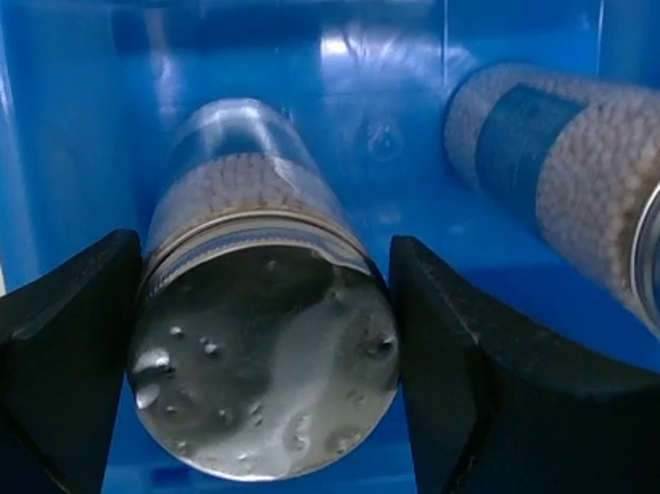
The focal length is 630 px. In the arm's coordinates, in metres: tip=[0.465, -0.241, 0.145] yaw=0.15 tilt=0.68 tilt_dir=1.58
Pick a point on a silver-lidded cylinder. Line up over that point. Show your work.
Silver-lidded cylinder: at (263, 374)
Where the gripper would land: (264, 249)
Gap right in the image ≈ -0.002 m
Gap up in the image ≈ -0.015 m
Image right, in the arm's axes = (cos(yaw), sin(yaw)) = (cos(0.15), sin(0.15)) = (0.989, 0.149)
Image up, in the arm's axes = (-sin(yaw), cos(yaw)) = (-0.149, 0.989)
Move = gap right × image right + gap up × image up = -0.002 × (0.989, 0.149) + (-0.015) × (-0.149, 0.989) = (0.000, -0.015) m
Target = tip + move = (0.465, -0.241) + (0.000, -0.015) = (0.465, -0.256) m
Length of the move = √(0.000² + (-0.015)²) = 0.015 m
Already lined up (within 0.02 m)? 0.015 < 0.02, so yes
